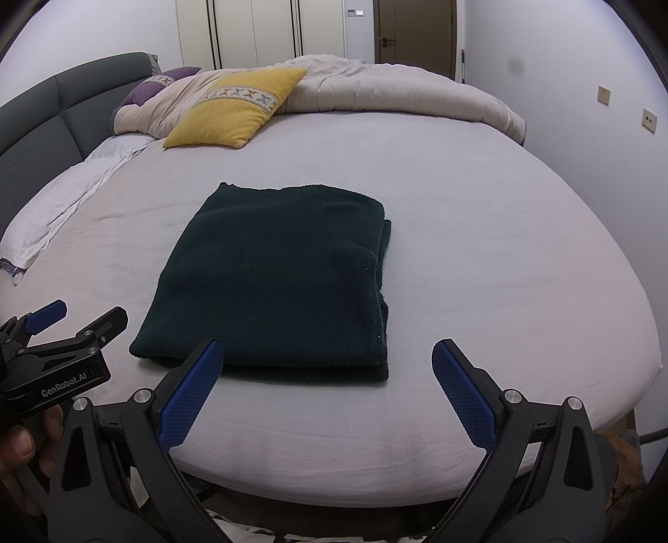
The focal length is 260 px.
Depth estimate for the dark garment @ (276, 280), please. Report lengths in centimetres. The dark garment @ (276, 280) sits about 22.1 cm away.
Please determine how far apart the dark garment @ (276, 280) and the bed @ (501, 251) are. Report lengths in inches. Around 10.7 in, point to point.
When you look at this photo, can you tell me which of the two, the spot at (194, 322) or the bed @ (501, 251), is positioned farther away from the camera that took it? I think the bed @ (501, 251).
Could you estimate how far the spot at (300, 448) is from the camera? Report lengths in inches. It's 5.8 in away.
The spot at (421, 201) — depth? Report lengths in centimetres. About 35.7 cm from the camera.
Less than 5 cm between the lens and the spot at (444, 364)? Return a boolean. false
